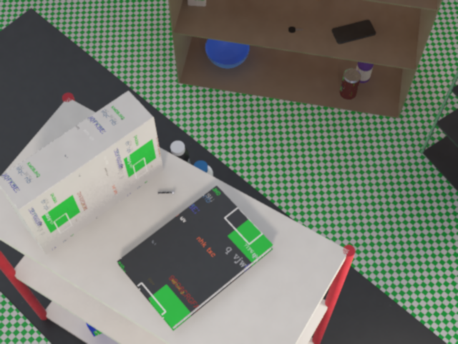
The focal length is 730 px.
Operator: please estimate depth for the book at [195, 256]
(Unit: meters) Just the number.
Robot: 1.01
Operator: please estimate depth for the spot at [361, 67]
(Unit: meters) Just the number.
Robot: 2.81
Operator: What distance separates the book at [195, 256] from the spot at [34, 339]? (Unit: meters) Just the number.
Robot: 1.60
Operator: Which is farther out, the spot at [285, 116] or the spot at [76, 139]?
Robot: spot at [285, 116]
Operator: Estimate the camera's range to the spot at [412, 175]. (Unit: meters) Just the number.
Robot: 2.70
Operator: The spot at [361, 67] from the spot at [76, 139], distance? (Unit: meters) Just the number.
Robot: 2.02
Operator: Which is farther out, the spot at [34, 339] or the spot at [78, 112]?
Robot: spot at [34, 339]
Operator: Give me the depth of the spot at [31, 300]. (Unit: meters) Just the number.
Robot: 1.38
